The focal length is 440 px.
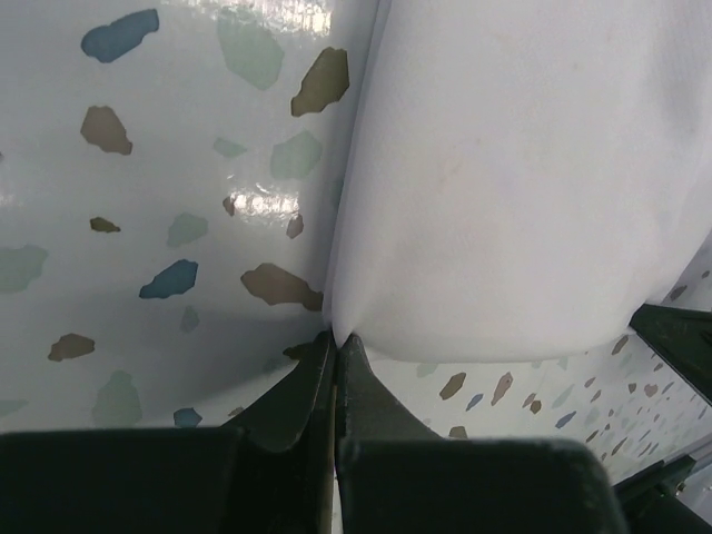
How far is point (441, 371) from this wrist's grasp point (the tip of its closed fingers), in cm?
6.5

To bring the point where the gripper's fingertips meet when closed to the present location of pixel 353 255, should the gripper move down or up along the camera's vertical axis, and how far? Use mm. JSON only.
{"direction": "up", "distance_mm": 29}

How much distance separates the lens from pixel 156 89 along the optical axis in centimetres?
9.5

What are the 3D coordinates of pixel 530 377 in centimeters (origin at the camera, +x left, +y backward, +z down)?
(-9.1, -23.7, 5.9)

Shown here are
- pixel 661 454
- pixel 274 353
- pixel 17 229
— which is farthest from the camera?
pixel 661 454

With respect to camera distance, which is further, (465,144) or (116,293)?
(465,144)

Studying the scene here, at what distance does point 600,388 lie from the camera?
0.960ft

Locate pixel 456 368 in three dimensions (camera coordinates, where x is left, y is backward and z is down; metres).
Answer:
(-0.043, -0.198, 0.045)

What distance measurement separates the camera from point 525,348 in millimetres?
186

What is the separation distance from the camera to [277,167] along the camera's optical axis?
0.12m

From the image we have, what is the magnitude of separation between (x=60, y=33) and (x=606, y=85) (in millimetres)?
156

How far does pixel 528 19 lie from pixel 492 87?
0.069 feet

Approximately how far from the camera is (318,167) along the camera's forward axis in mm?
122

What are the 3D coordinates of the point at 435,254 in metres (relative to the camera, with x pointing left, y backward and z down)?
(-0.023, -0.141, -0.005)

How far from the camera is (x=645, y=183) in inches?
7.08

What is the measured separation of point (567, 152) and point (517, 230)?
0.03 meters

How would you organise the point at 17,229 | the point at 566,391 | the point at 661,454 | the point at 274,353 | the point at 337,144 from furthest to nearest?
the point at 661,454 → the point at 566,391 → the point at 274,353 → the point at 337,144 → the point at 17,229

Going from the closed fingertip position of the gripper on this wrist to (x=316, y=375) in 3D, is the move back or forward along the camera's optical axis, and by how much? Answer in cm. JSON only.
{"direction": "back", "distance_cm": 4.5}

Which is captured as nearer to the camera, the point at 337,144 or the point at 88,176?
the point at 88,176

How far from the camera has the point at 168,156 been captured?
0.334 feet

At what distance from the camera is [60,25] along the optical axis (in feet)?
0.27

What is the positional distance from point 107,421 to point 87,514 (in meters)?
0.11

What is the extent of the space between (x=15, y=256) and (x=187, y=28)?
6.3 cm

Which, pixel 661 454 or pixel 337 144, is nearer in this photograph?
pixel 337 144

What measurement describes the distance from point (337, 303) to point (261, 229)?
0.03 meters

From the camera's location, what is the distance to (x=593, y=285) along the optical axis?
0.20m

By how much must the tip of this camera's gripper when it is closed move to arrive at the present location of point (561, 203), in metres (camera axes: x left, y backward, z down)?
(-0.082, -0.013, -0.050)
